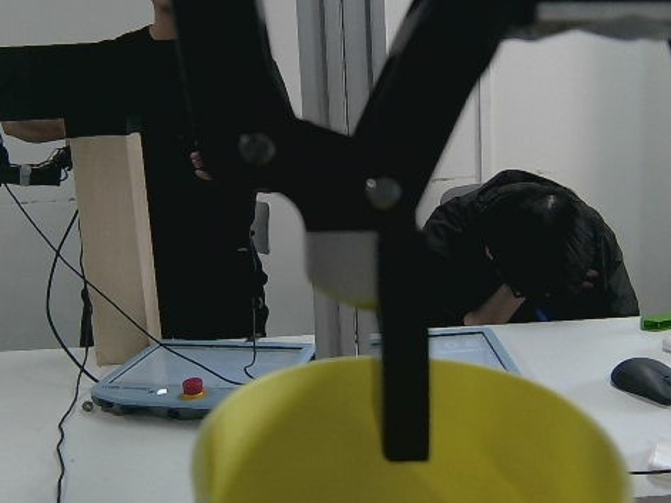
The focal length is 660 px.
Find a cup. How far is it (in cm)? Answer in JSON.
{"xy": [298, 482], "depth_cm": 13.4}
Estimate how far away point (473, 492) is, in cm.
13.6
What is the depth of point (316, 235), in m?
0.121
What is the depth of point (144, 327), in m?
1.156
